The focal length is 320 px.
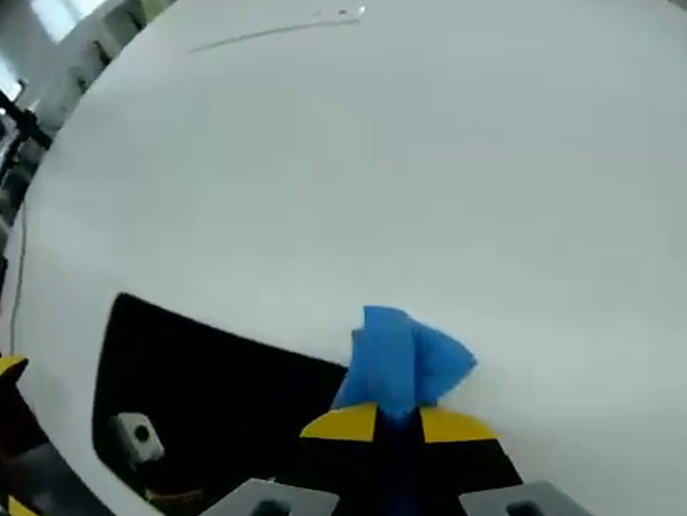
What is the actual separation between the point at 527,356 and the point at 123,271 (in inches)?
13.11

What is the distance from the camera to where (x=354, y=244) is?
0.672 feet

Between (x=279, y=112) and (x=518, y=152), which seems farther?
(x=279, y=112)

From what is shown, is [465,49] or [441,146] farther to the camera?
[465,49]

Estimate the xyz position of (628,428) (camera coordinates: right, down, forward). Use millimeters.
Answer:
(174, 109, 117)

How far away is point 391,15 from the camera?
0.316m

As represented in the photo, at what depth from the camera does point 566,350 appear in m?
0.149

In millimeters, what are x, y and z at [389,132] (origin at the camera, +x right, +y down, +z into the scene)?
(34, -99, 235)

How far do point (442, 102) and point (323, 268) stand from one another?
0.171 metres

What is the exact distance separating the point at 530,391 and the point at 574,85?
0.286 metres

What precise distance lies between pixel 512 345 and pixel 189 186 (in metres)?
0.285

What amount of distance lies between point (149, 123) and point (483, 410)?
0.472m

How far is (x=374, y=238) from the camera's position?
0.668 feet

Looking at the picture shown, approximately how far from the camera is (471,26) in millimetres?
280

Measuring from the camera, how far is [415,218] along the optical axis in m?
0.202

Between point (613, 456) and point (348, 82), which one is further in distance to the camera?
point (348, 82)

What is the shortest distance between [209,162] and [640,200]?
374mm

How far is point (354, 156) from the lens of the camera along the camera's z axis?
0.232m

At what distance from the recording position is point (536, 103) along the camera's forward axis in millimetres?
218

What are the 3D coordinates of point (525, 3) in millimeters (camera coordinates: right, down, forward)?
(247, -375, 294)

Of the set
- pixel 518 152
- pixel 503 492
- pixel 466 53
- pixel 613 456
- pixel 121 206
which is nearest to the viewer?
pixel 503 492

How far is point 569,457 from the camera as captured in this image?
12.4 cm

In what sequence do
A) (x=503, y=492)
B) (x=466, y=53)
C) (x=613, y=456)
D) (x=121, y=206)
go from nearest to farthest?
(x=503, y=492), (x=613, y=456), (x=466, y=53), (x=121, y=206)
